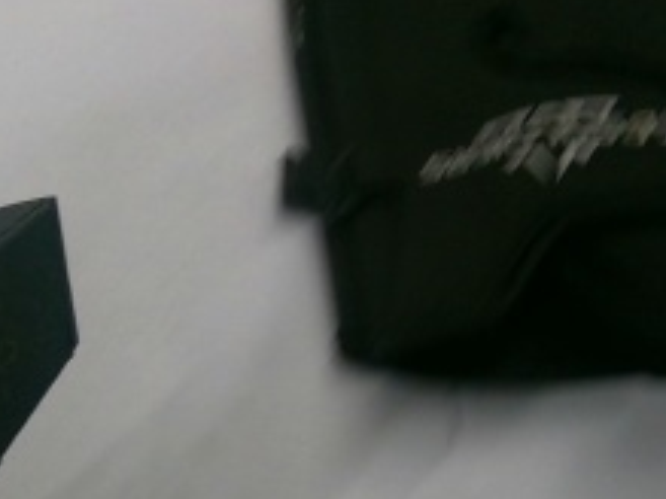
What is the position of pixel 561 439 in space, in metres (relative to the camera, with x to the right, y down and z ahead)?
(0.049, 0.041, 0.142)

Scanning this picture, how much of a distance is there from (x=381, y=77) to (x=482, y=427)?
0.09 m

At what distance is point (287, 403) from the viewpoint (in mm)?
140

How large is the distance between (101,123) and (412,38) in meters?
0.08

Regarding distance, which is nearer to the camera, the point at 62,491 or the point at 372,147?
the point at 62,491

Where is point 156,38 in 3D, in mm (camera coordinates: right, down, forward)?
(-48, -58, 180)

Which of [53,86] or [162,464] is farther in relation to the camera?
[53,86]

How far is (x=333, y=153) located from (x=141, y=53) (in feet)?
0.21

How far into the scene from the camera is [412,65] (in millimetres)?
163

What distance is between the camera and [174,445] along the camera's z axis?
13.4 cm

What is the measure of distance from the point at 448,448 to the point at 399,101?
8.0 centimetres

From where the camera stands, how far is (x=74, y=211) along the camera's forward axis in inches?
6.11

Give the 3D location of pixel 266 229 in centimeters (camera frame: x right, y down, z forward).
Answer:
(-1.6, -0.5, 15.8)

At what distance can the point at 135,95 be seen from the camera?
17.1 centimetres

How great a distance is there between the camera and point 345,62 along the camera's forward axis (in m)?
0.17

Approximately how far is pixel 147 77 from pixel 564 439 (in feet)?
0.44

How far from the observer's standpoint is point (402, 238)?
0.14 metres

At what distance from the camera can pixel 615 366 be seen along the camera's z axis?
14.7 centimetres

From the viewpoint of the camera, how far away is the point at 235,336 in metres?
0.15

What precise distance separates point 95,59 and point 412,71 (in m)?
0.08
